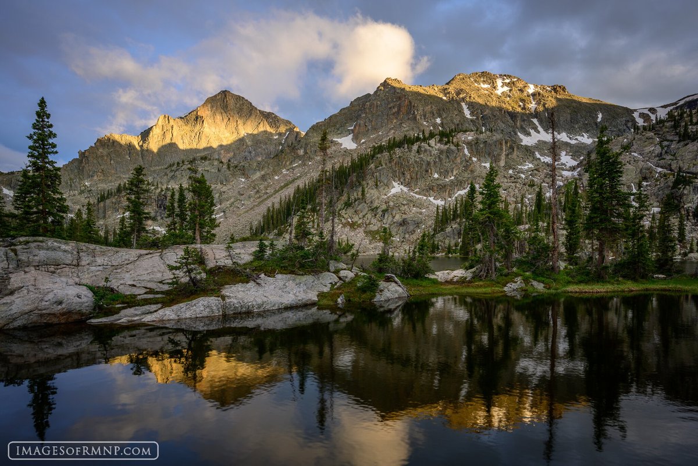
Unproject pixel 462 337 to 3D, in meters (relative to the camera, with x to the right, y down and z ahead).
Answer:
(7.52, 6.94, 21.97)

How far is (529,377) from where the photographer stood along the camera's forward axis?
15.1m

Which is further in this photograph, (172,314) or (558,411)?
(172,314)

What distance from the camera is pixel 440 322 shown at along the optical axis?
26.3 meters

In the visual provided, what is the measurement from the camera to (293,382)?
1515 cm

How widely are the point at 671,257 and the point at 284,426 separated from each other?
6335cm

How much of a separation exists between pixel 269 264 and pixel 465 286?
979 inches

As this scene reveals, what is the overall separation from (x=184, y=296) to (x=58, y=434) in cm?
1920

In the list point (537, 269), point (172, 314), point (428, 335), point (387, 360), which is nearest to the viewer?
point (387, 360)

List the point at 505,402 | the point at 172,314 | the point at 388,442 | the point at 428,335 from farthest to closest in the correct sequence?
the point at 172,314
the point at 428,335
the point at 505,402
the point at 388,442

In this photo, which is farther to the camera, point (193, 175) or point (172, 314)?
point (193, 175)

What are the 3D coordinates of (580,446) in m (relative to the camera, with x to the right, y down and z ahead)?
(7.01, 6.46, 10.02)

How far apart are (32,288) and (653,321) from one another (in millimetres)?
47335

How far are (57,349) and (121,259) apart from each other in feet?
42.7

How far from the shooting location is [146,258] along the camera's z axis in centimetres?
3234

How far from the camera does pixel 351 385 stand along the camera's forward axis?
1461cm

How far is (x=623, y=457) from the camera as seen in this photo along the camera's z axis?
9.41 meters

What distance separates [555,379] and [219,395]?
14.7m

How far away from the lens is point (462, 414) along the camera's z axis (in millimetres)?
11922

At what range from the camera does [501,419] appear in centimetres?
1164

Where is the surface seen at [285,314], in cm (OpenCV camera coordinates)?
(-576, 739, 2989)

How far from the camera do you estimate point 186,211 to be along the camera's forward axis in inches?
2345

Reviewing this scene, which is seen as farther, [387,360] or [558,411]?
[387,360]
